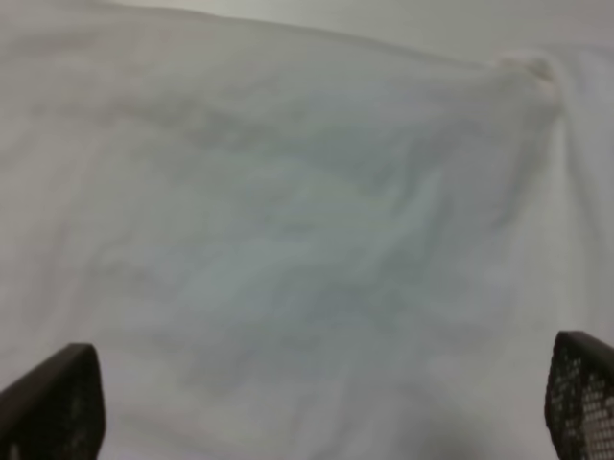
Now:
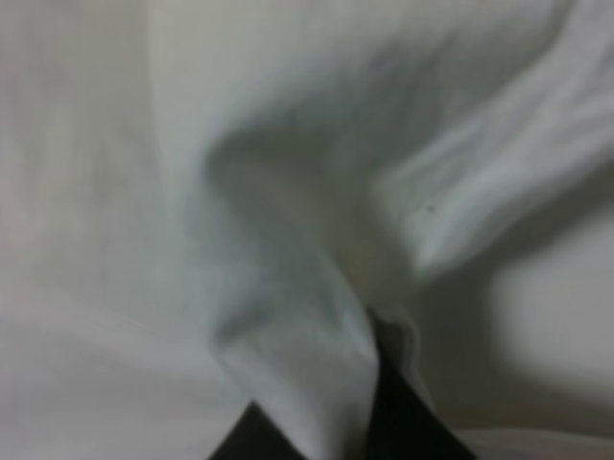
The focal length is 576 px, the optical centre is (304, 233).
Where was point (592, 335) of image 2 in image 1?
out of view
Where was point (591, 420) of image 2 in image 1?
on the gripper
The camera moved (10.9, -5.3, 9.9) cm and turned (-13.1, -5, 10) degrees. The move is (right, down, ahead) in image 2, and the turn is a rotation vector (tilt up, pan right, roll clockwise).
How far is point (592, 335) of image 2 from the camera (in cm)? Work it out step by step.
In image 1: out of view, so can't triangulate
Estimated depth ≈ 10.7 cm
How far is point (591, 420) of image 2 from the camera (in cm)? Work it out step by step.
In image 1: it moves with the camera, so can't triangulate
Estimated depth ≈ 9.9 cm
